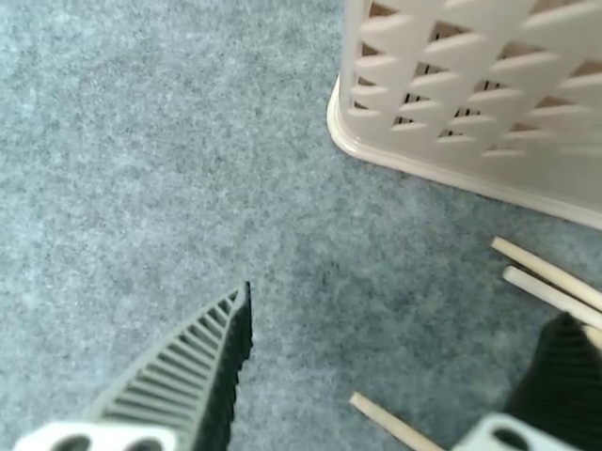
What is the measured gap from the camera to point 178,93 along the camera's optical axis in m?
0.170

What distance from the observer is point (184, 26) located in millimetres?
174

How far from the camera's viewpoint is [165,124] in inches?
6.63

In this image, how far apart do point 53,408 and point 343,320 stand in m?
0.113

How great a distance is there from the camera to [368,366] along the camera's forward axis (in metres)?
0.150

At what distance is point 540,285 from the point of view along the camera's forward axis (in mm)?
147

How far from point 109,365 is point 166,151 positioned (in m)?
0.084

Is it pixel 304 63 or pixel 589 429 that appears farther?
pixel 304 63

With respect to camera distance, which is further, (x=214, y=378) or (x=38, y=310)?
(x=38, y=310)

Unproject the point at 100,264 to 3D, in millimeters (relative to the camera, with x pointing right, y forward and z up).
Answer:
(-76, 163, -14)

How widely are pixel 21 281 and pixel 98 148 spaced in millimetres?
59

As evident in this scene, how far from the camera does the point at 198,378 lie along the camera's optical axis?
8.4cm

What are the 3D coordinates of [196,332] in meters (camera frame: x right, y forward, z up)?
(-0.023, 0.095, -0.023)

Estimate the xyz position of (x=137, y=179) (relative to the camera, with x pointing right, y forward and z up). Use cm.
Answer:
(-6.3, 16.6, 1.9)

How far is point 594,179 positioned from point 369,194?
0.228 ft

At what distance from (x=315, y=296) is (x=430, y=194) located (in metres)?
0.056

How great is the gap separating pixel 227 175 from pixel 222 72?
0.042 metres

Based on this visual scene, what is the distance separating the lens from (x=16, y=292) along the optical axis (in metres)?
0.165

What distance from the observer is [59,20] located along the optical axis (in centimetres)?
18.1

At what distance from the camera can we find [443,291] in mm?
151
